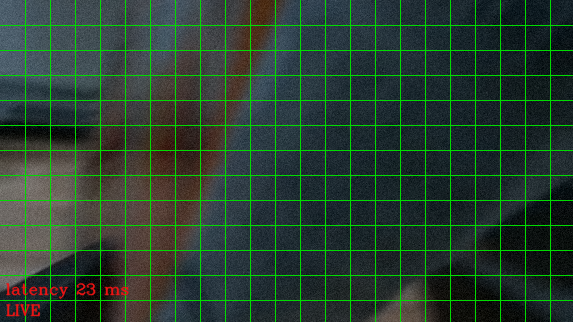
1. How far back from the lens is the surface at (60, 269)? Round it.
8 cm.
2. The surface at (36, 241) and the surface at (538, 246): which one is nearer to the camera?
The surface at (36, 241).
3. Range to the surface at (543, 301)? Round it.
8 cm.
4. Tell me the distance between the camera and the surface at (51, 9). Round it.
204 cm.
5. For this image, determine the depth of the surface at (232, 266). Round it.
7 cm.
